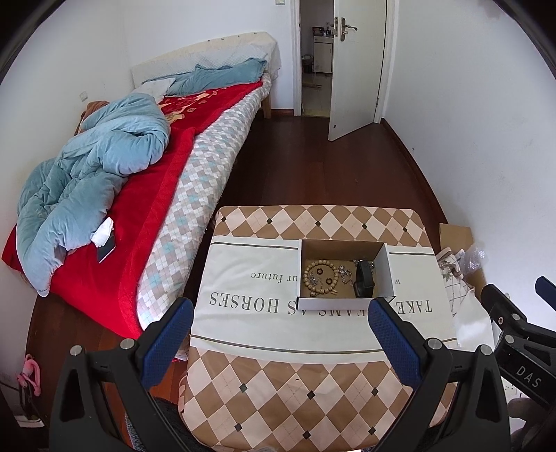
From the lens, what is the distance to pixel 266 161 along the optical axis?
1462 mm

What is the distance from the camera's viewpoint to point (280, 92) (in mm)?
1783

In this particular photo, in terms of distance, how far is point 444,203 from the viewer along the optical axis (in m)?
1.004

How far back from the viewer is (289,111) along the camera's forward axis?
1.953 m

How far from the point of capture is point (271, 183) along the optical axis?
1.312 metres

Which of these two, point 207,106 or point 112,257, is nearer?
point 112,257

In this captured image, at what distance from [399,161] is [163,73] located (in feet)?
7.894

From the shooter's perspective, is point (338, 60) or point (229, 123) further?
point (338, 60)

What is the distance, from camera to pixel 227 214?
1.820 ft

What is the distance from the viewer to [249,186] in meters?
1.300

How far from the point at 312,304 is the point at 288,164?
1.226m

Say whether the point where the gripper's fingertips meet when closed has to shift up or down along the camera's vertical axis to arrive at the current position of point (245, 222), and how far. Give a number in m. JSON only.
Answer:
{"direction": "up", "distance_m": 0.068}

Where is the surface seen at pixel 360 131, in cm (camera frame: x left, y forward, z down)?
(-77.1, 175.4, -98.9)

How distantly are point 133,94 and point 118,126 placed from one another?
55.0cm

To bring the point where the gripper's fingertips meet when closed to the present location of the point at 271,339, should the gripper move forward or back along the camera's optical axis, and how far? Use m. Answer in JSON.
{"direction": "forward", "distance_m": 0.233}

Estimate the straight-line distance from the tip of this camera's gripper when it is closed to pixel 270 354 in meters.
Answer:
0.281

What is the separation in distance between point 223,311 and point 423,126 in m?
1.655

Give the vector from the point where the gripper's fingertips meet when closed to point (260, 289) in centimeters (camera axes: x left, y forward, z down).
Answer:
(3.8, 29.6, 7.5)

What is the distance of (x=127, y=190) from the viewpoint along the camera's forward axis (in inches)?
22.92

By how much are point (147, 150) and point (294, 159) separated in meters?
1.084

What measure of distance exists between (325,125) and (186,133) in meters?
1.534

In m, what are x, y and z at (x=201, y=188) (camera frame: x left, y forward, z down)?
(0.242, 0.619, -0.147)

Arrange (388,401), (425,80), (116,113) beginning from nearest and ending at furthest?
(388,401) < (116,113) < (425,80)

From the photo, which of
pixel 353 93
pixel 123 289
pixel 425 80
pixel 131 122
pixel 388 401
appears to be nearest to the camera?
pixel 388 401

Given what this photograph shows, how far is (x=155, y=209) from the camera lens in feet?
1.672

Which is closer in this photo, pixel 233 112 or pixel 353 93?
pixel 233 112

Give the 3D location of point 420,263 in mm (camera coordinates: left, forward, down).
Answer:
(-347, 438, 66)
